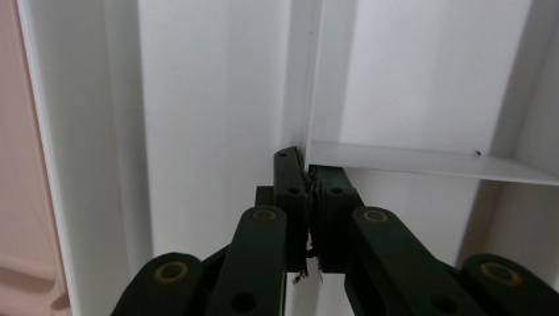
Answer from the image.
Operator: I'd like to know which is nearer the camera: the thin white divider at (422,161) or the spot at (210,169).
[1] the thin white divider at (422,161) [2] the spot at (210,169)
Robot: 1
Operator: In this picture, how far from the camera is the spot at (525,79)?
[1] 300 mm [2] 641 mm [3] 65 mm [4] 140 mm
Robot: 4
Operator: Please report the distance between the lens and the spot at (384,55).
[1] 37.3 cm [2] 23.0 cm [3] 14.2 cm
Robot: 3
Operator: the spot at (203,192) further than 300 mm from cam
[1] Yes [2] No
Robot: 2
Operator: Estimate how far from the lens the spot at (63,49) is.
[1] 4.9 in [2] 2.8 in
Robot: 1
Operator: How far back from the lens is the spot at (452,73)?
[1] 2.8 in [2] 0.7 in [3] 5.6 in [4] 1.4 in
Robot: 3
